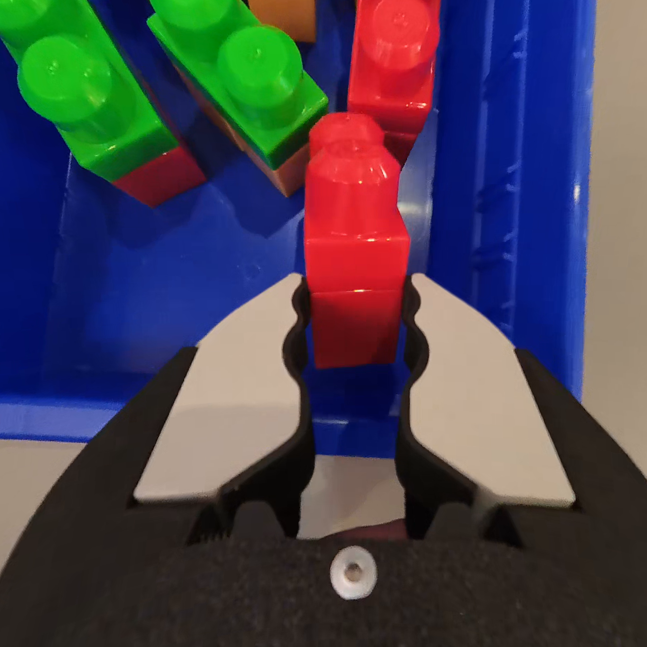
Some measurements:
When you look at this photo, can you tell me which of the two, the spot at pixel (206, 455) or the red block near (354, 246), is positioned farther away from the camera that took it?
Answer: The red block near (354, 246).
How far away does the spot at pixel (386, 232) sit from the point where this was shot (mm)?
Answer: 113 mm.
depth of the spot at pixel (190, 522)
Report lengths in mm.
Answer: 62 mm.
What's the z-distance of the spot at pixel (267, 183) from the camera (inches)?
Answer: 7.7 in.
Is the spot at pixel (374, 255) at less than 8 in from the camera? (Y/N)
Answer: Y.
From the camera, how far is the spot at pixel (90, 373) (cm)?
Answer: 19.6 cm.
